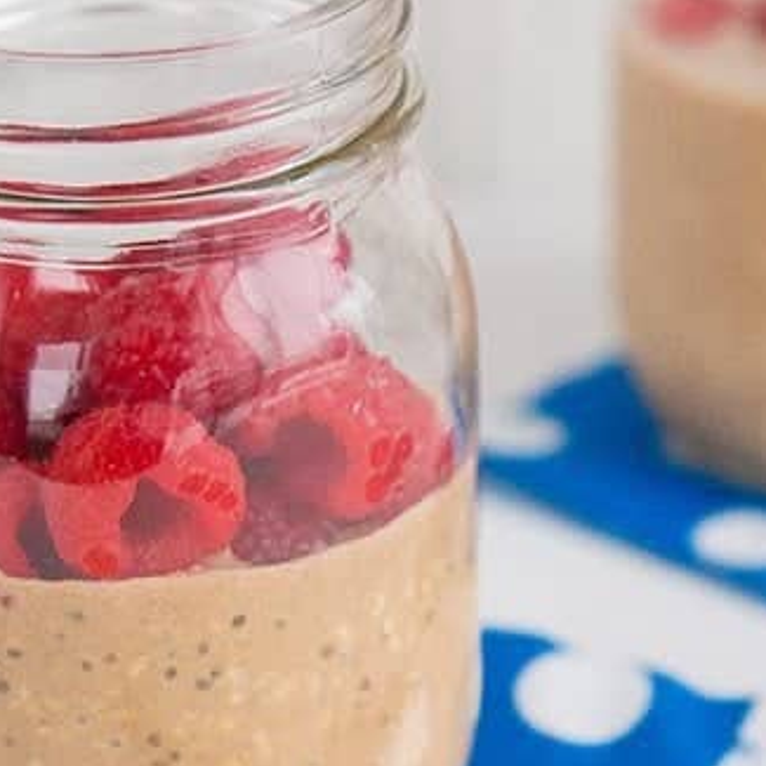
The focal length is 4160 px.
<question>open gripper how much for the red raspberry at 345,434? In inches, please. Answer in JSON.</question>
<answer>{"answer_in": 1.0}</answer>
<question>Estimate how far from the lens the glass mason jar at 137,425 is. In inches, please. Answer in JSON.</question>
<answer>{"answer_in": 17.8}</answer>
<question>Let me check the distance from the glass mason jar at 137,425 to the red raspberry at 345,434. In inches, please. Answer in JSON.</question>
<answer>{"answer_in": 1.0}</answer>
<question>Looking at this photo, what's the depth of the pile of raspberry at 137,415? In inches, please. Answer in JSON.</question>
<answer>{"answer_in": 17.9}</answer>
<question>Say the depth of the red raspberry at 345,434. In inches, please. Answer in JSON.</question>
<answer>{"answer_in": 18.2}</answer>
